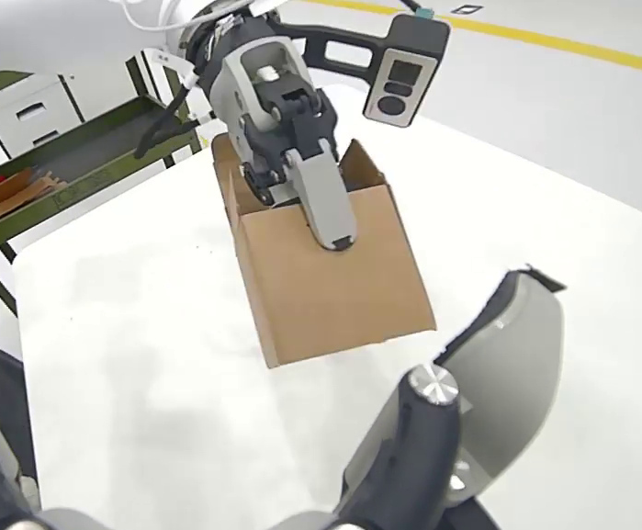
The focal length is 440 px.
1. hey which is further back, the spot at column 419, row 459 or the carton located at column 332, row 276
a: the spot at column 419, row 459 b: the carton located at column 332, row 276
b
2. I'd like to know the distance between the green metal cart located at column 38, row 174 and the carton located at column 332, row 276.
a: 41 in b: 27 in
a
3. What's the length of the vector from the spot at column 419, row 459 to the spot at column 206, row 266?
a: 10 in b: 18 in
b
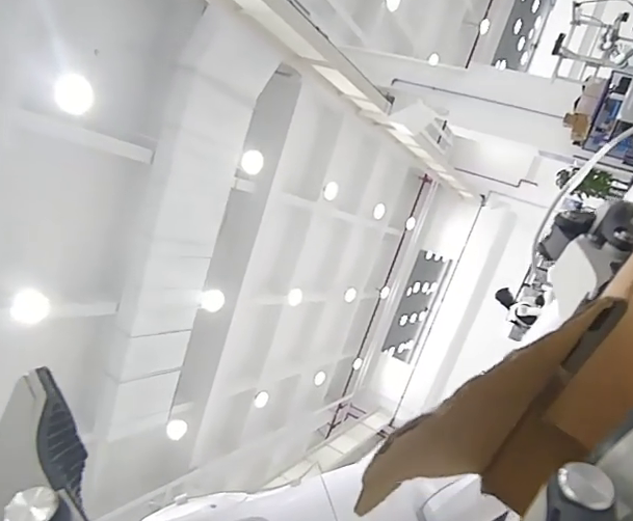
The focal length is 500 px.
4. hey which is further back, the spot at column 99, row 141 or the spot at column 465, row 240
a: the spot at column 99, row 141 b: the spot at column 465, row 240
b
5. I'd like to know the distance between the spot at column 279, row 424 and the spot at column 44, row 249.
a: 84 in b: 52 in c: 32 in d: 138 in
d
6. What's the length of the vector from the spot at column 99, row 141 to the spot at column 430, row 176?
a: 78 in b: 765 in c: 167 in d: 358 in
c
